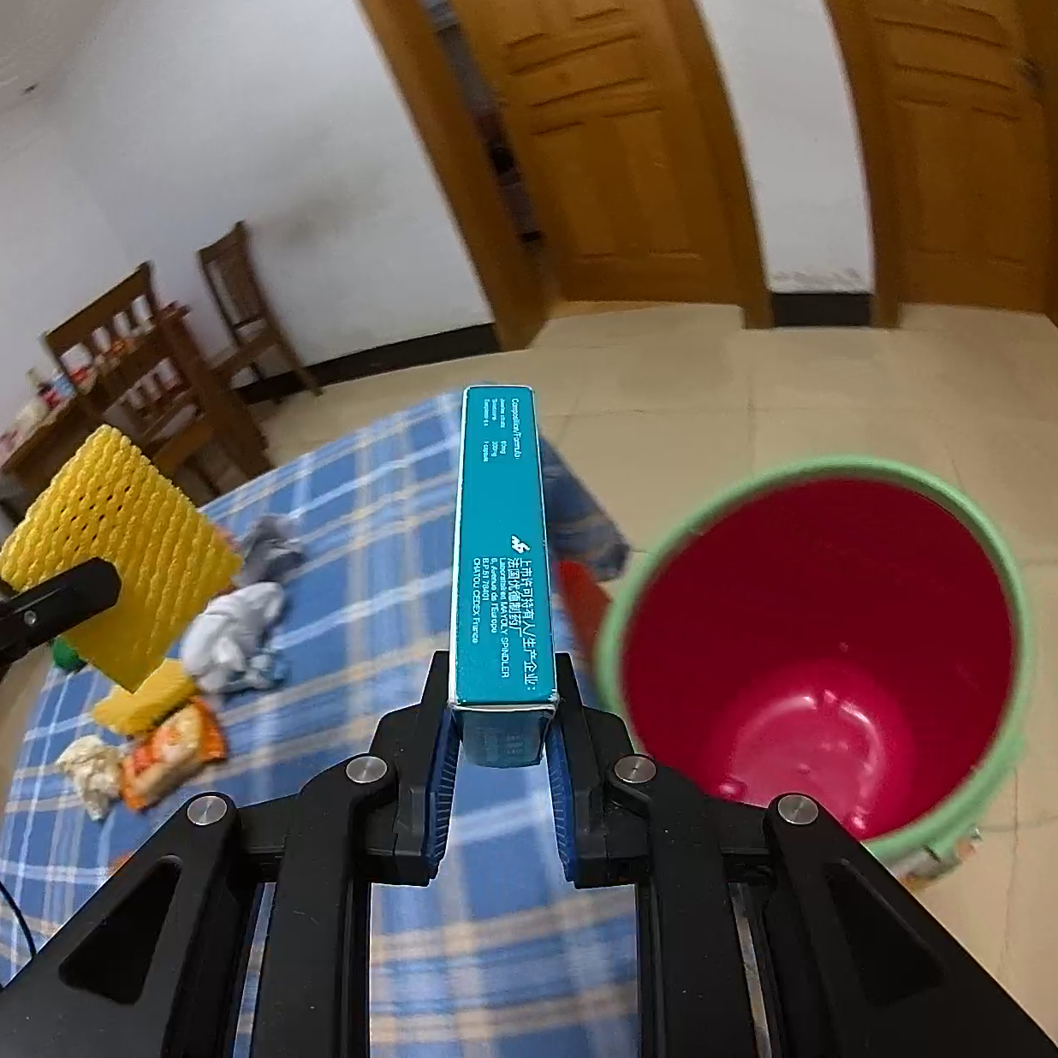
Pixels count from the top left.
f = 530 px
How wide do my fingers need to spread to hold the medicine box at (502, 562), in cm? 1.9cm
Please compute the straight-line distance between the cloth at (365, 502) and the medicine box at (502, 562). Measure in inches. The distance is about 12.4in.
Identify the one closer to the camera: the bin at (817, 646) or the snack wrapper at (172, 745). the snack wrapper
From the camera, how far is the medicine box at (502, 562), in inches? It's 4.1in away.
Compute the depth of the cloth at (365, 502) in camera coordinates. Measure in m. The depth is 0.398m.
